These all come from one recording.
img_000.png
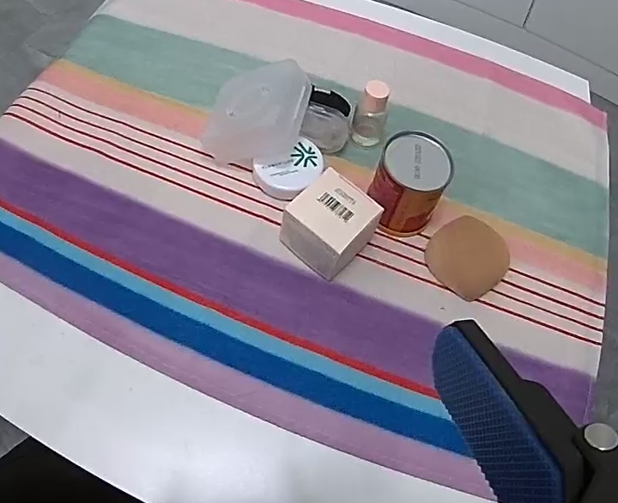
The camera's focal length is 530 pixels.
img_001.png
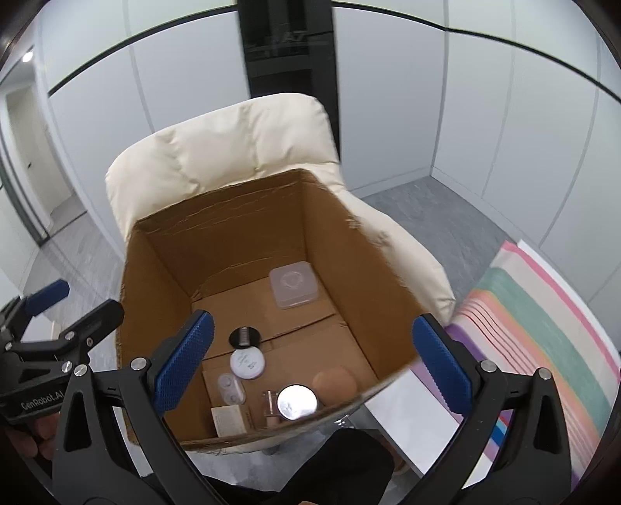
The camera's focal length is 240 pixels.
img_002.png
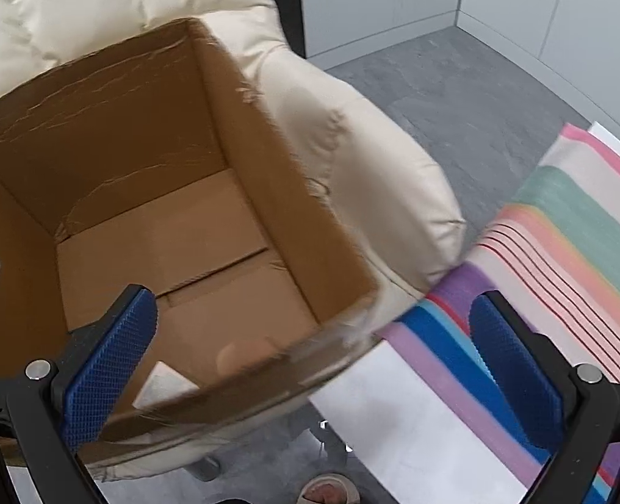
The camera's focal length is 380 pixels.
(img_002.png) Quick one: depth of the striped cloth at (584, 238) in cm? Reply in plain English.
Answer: About 34.0 cm.
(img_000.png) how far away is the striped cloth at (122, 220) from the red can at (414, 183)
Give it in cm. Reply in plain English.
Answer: It's about 21.8 cm.
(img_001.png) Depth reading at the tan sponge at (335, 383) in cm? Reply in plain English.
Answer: It's roughly 30.8 cm from the lens.
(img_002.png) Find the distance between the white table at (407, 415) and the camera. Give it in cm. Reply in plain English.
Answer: Approximately 28.6 cm.
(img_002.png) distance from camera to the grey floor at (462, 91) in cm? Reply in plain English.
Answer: 110.0 cm, roughly.
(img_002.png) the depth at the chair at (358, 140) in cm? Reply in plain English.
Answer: The camera is 34.4 cm from the chair at (358, 140).
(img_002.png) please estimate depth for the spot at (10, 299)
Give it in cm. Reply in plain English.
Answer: I'd estimate 26.7 cm.
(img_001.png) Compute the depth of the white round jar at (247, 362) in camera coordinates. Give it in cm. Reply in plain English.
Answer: It's roughly 32.9 cm from the lens.
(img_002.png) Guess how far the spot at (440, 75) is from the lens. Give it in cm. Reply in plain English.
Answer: The spot at (440, 75) sits about 114.2 cm away.
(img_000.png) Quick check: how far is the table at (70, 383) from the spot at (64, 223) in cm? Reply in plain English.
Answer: About 12.9 cm.
